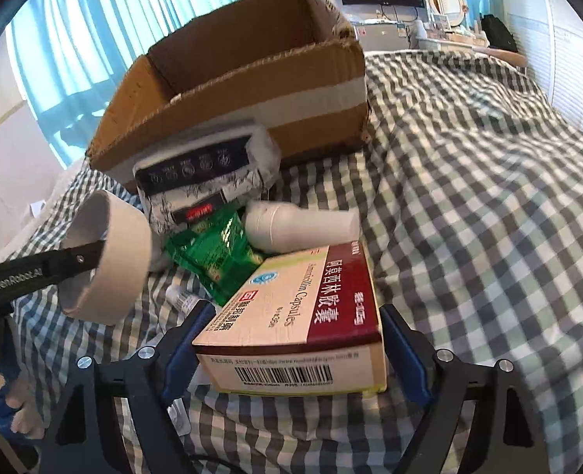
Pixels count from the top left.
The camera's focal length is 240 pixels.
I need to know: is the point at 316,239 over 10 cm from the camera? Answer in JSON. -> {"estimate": true}
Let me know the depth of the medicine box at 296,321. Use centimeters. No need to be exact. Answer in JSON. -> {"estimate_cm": 9}
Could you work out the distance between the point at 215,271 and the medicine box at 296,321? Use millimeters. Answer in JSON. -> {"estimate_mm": 114}
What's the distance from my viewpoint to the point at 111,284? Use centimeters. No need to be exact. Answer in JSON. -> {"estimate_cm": 10}
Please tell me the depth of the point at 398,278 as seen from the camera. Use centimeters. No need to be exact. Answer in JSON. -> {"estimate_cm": 14}
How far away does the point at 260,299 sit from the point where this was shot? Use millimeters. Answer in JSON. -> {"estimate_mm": 115}
